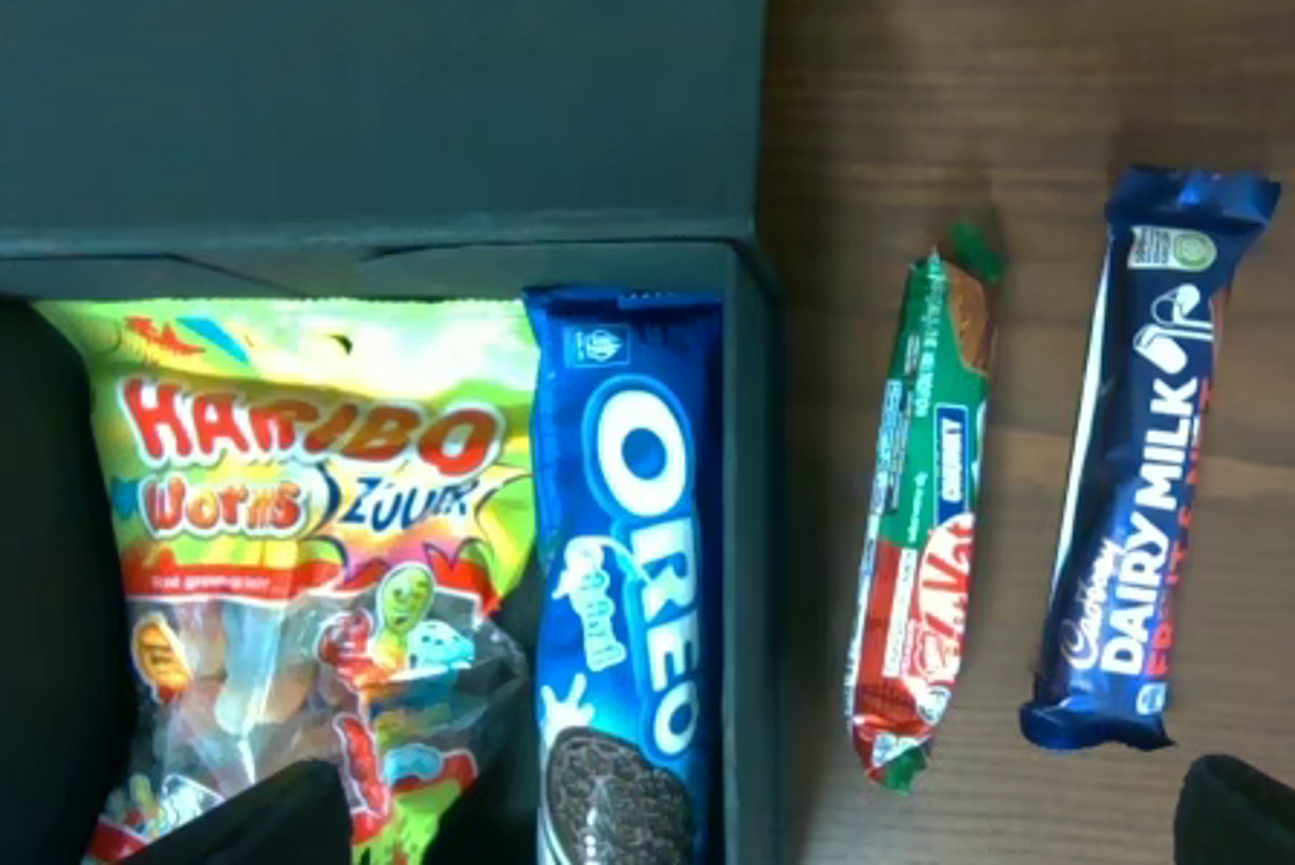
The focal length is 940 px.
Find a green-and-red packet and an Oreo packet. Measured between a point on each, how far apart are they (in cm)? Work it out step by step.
Green-and-red packet: pixel (929, 438), depth ≈ 22.7 cm
Oreo packet: pixel (628, 391), depth ≈ 22.5 cm
Gap in the image plane ≈ 7.3 cm
Depth gap = 22.7 - 22.5 = 0.2 cm
Total distance = √(gap in the image plane² + depth gap²) = √(7.3² + 0.2²) = 7.3 cm
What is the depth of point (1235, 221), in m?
0.222
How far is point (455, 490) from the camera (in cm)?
25.0
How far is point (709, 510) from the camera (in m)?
0.228
